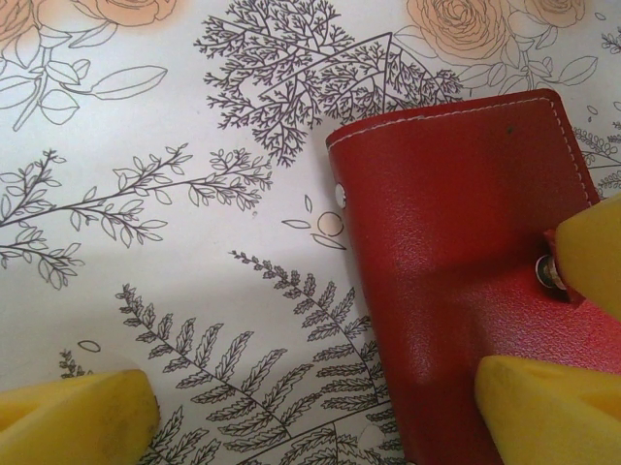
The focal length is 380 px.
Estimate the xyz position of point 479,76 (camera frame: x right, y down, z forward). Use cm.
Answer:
(5.6, -5.3, 12.7)

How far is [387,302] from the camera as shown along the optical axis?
0.093m

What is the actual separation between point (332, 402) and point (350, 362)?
1.1cm

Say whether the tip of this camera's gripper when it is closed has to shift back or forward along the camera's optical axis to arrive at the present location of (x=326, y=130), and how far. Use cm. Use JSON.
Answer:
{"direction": "forward", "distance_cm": 1.9}

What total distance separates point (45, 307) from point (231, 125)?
0.217 ft

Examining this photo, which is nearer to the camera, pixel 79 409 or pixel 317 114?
pixel 79 409

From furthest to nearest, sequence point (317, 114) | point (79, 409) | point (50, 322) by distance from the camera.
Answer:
point (317, 114) → point (50, 322) → point (79, 409)

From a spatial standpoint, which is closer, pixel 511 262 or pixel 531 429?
pixel 531 429

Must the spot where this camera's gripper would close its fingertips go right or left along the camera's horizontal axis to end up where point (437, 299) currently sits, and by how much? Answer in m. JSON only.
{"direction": "right", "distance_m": 0.028}

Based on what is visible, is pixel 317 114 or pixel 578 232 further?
pixel 317 114

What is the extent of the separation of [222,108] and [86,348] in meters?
0.072

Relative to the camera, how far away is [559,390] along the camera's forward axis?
0.231 feet

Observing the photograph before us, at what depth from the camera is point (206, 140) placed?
0.105 m

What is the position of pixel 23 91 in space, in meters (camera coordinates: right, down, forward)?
(-0.076, -0.037, 0.098)

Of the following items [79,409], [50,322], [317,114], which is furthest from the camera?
[317,114]

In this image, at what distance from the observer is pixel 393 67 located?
0.396 ft

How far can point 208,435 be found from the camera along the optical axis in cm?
9.2

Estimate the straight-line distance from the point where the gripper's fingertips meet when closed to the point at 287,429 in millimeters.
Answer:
18

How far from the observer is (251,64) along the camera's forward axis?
4.39 inches

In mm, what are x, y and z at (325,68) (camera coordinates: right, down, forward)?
(4, -51, 116)

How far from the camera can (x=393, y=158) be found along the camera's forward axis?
9.6 cm

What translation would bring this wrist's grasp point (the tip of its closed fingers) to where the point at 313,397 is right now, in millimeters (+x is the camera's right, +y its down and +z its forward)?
(-2, 9, 5)

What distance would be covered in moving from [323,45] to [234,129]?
40 millimetres

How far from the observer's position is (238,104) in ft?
0.356

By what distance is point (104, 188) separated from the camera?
0.320 ft

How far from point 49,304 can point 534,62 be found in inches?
6.57
